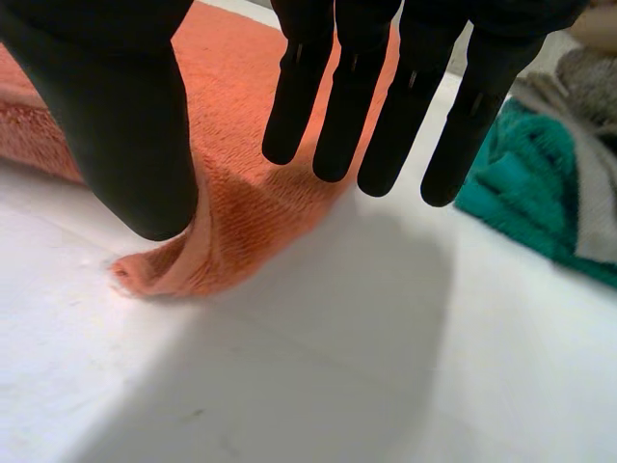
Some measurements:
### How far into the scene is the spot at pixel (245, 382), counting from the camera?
about 0.105m

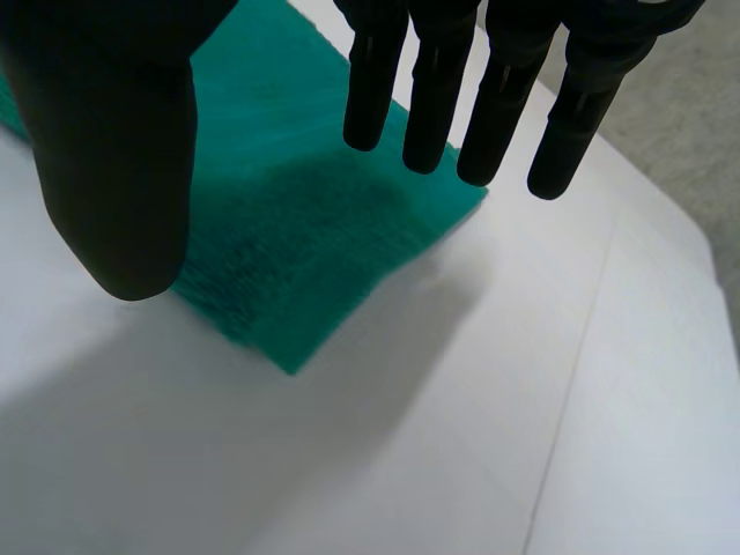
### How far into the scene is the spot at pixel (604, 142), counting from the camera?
about 0.556m

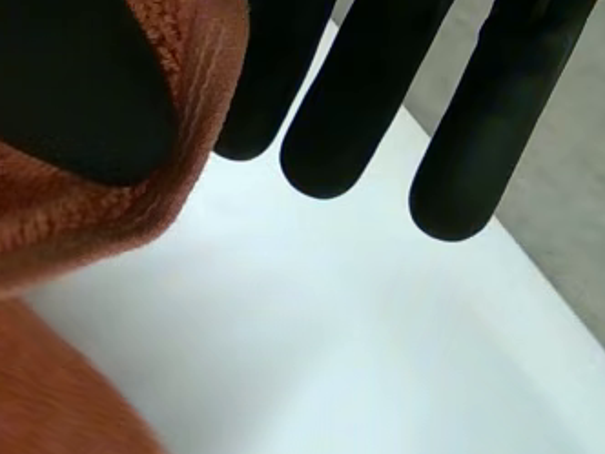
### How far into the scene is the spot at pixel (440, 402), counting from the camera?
about 0.371m

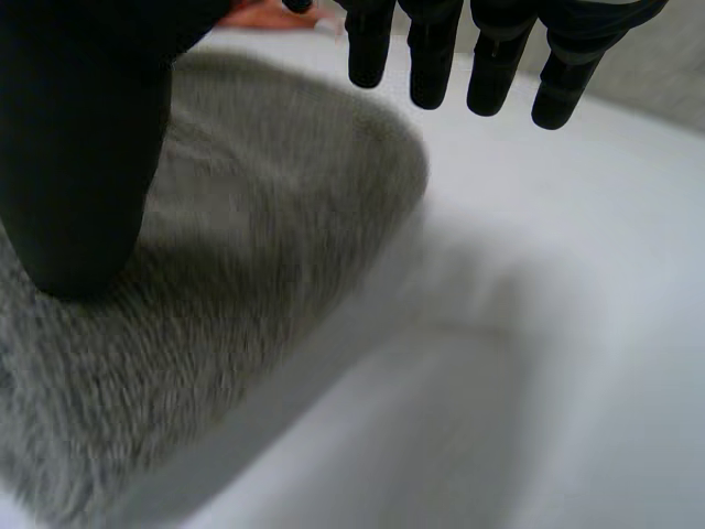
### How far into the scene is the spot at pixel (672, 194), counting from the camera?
about 0.336m

